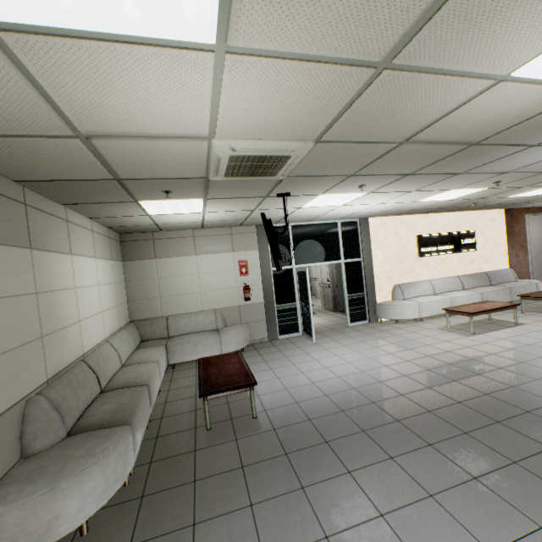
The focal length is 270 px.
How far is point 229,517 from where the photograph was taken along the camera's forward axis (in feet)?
7.71

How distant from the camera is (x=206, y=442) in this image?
3.42 metres

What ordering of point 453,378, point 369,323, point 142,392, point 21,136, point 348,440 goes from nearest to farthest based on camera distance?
point 21,136
point 348,440
point 142,392
point 453,378
point 369,323

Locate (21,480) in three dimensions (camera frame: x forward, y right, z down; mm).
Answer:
(2182, -2008, 1687)

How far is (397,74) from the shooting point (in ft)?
5.78

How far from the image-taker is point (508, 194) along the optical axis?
688 centimetres

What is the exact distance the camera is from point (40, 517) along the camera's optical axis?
207cm

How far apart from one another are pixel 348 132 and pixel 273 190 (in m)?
1.81

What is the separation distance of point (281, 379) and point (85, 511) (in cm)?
326

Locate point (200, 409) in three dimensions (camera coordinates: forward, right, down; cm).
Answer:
(426, -111, 218)

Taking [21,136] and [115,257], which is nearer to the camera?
[21,136]

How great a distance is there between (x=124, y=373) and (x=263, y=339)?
3.93 meters

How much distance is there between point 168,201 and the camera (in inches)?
167

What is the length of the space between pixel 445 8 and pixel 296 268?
6693 millimetres

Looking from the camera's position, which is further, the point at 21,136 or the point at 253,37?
the point at 21,136

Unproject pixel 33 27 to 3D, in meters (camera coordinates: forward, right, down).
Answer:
(1.21, -1.06, -1.08)

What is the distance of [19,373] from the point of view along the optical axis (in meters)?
2.62

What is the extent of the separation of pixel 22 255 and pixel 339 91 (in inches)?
135

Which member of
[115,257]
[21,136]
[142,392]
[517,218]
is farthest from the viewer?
[517,218]

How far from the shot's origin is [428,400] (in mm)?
3848

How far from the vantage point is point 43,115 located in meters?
1.81

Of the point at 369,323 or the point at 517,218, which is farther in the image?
the point at 517,218

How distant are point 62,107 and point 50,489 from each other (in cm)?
283
